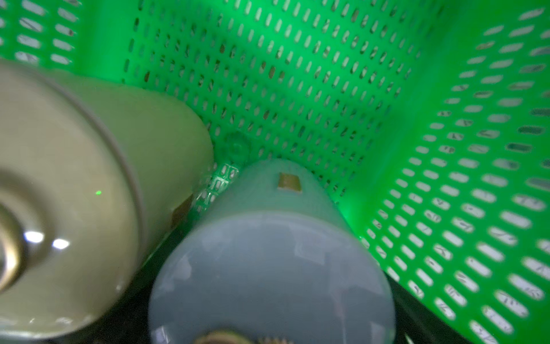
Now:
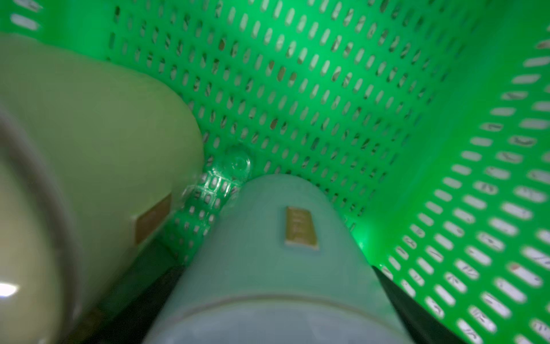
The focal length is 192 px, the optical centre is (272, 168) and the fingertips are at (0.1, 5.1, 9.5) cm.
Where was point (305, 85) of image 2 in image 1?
[292, 81]
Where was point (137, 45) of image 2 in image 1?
[152, 49]
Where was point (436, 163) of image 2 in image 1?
[403, 146]
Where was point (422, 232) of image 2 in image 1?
[392, 205]
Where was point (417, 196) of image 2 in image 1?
[389, 175]
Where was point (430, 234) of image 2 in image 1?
[399, 205]
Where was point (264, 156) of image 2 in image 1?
[258, 142]
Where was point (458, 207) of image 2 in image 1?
[419, 181]
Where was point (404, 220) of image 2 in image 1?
[379, 196]
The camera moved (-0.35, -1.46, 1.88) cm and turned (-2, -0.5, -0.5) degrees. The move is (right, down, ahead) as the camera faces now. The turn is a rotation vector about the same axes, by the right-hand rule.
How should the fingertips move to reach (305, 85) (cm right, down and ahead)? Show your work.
Match in image 1: (292, 81)
Lens distortion: small, but non-square pixels can throw off triangulation
Depth by eye ≈ 10.5 cm
Right of the camera ≈ 1.8 cm
Down from the camera ≈ -4.2 cm
Offset = (right, down, depth) - fingertips = (1.8, -4.2, 10.5) - (0.1, 5.1, 9.5) = (1.7, -9.3, 1.0) cm
Is that point where the fingertips would close? no
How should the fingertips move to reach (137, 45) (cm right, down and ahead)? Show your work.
Match in image 1: (152, 49)
Lens distortion: small
Without the rotation = (152, 49) rotated by (2, 0.5, 0.5) degrees = (153, 39)
Parallax in x = 153 - 137 = 16 px
Pixels from centre = 153 - 272 = -119 px
Depth = (focal length * move right - pixels from centre * move ahead) / parallax = (192 * (-0.35) - (-119) * 1.88) / 16 = (-67.2 - (-223.72)) / 16 = 156.52 / 16 = 9.8 cm
Right of the camera ≈ -6.9 cm
Down from the camera ≈ -5.8 cm
Offset = (right, down, depth) - fingertips = (-6.9, -5.8, 9.8) - (0.1, 5.1, 9.5) = (-7.0, -10.9, 0.3) cm
Is that point where the fingertips would close? no
